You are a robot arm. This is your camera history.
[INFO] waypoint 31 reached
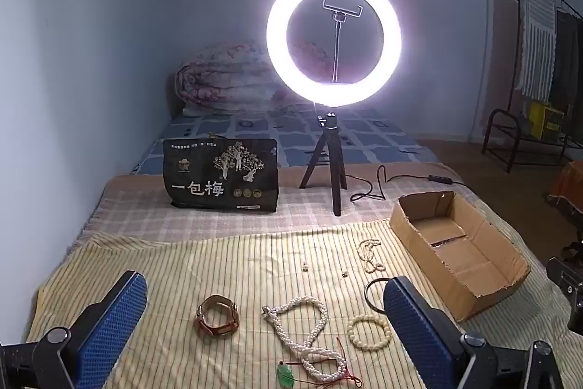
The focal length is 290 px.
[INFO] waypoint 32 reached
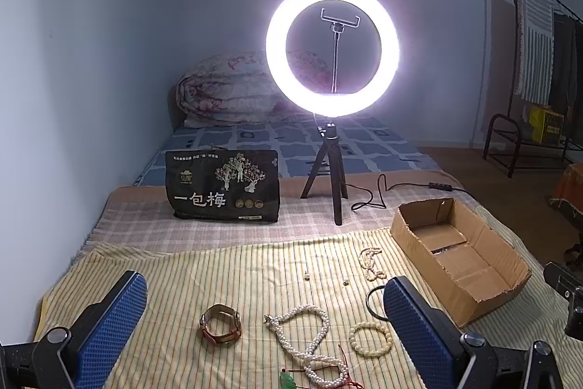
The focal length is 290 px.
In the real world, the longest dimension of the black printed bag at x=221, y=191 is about 24 centimetres.
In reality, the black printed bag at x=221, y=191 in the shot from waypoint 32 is 15 centimetres wide.
